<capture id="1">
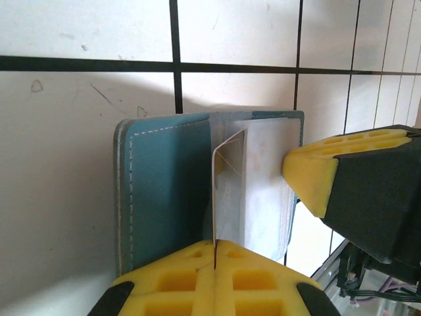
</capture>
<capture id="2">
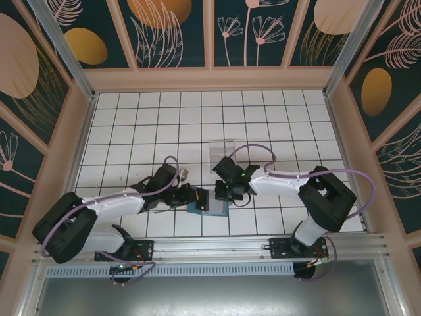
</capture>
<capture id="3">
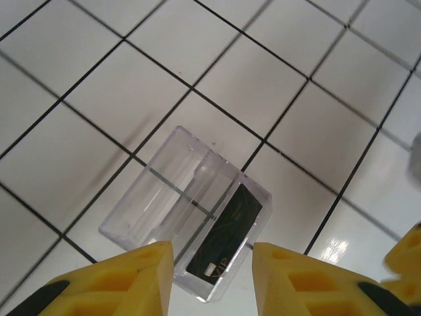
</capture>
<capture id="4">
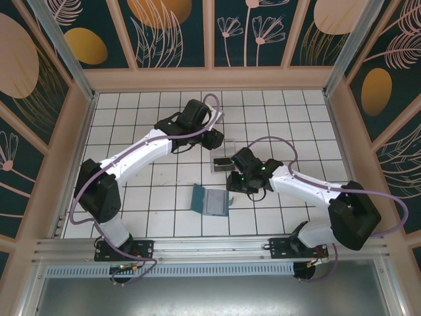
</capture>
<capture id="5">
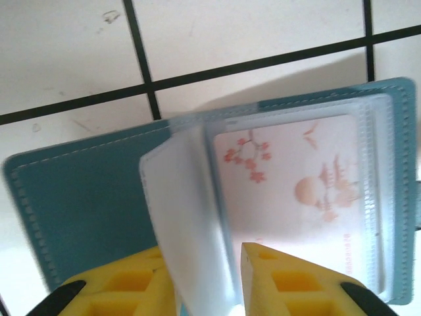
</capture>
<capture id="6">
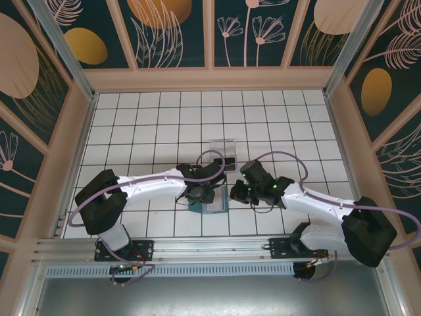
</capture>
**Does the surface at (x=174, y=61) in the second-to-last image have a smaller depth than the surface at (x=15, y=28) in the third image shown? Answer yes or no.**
Yes

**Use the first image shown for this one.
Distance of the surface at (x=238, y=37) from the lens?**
130mm

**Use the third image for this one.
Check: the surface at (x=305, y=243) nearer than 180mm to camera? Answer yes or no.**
No

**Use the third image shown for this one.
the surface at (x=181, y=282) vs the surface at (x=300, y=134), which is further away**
The surface at (x=300, y=134)

